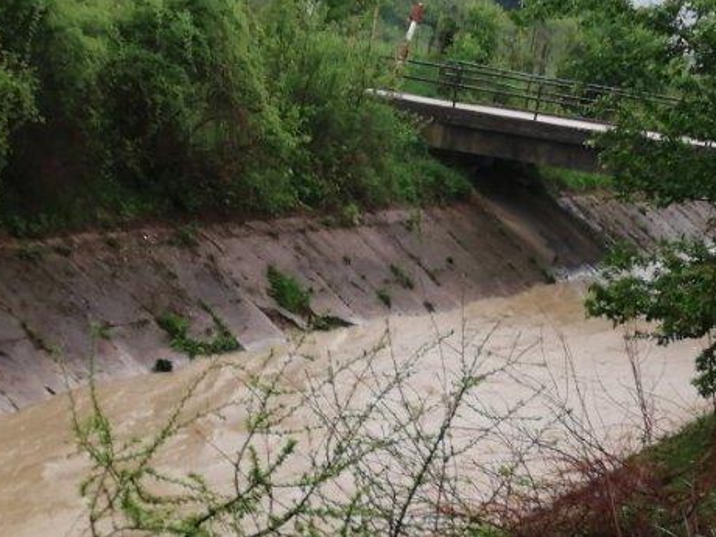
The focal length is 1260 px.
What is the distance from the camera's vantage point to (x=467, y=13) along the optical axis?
4915 centimetres

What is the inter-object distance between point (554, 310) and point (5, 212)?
456 inches

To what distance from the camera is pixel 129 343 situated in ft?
48.6

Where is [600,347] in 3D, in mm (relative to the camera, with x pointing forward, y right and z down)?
(19630, 3791, 1243)

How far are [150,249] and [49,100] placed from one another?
2.59 m

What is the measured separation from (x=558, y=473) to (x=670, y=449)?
2033 millimetres

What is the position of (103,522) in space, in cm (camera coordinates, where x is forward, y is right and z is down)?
(916, -184, 183)

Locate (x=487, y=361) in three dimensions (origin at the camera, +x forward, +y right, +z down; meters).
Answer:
(17.06, 1.77, 1.27)

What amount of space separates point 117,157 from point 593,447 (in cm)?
1150

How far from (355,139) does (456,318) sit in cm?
396

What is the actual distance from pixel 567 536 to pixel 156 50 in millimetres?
11918

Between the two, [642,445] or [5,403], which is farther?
[5,403]

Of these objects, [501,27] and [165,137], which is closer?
[165,137]

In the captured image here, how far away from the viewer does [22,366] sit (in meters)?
13.2

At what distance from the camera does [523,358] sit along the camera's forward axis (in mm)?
17532

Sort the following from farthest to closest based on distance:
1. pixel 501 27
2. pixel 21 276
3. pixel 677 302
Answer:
pixel 501 27, pixel 21 276, pixel 677 302

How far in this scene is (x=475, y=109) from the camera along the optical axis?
2979cm

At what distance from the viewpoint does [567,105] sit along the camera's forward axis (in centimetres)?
3103

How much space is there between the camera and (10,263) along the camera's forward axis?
14.6m

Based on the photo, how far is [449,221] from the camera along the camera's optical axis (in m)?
26.5

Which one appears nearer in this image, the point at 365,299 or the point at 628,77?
the point at 628,77

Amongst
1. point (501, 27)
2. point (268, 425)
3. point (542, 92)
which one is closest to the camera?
point (268, 425)

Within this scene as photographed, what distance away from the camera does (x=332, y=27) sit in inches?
961
